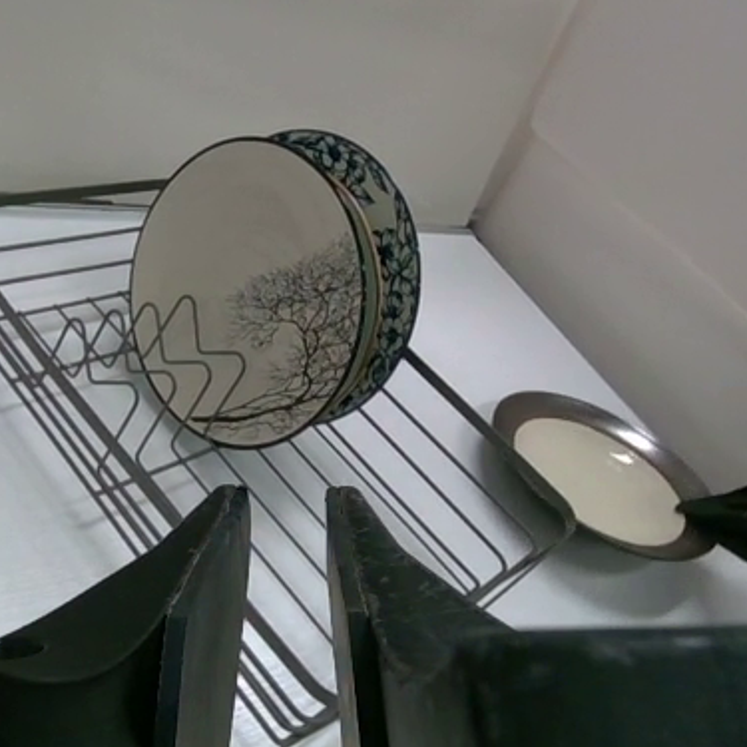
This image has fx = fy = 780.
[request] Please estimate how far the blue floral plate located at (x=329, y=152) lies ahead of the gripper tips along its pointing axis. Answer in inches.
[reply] Roughly 15.3 inches.
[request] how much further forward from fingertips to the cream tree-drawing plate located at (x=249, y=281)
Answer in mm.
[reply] 330 millimeters along the approach axis.
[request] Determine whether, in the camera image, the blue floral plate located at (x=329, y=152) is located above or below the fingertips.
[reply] In the camera image, the blue floral plate located at (x=329, y=152) is above the fingertips.
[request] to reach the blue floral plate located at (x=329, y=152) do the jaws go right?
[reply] yes
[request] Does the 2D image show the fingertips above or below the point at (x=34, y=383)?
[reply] In the 2D image, the fingertips are below the point at (x=34, y=383).
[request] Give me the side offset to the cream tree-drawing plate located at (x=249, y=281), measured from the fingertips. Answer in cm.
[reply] About 3.8 centimeters to the left, I think.
